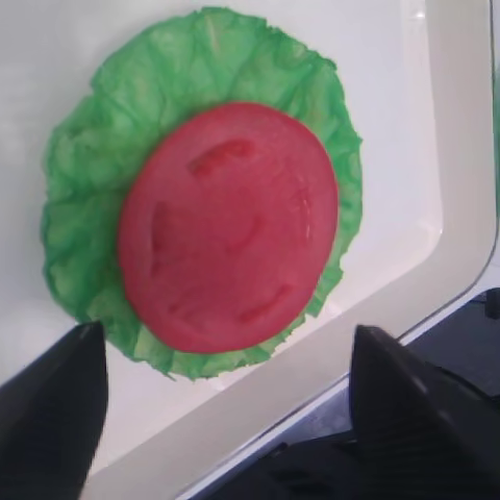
Prompt: find the forward offset of the tomato slice from the fingertips along the gripper's pointing direction
In inches, please. Digits only.
Response: 1.8

